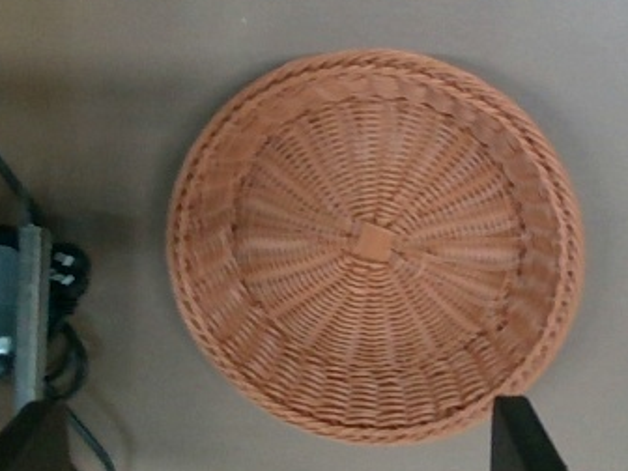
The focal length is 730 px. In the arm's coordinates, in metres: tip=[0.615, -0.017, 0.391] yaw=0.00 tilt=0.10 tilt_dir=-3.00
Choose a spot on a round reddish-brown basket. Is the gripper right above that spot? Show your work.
Round reddish-brown basket: at (378, 234)
Going straight down, the gripper lands at: (409, 140)
Error right in the picture ~ -0.024 m
Error up in the picture ~ -0.072 m
Picture right, in the arm's axes = (cos(yaw), sin(yaw)) = (cos(0.00), sin(0.00)) = (1.000, 0.000)
Picture up, in the arm's axes = (-sin(yaw), cos(yaw)) = (0.000, 1.000)
Move = error right * picture right + error up * picture up = -0.024 * (1.000, 0.000) + (-0.072) * (0.000, 1.000) = (-0.024, -0.072) m
Target = tip + move = (0.615, -0.017) + (-0.024, -0.072) = (0.591, -0.089) m
Length of the move = sqrt((-0.024)**2 + (-0.072)**2) = 0.076 m
Lined up (within 0.02 m)? 0.076 >= 0.02, so no
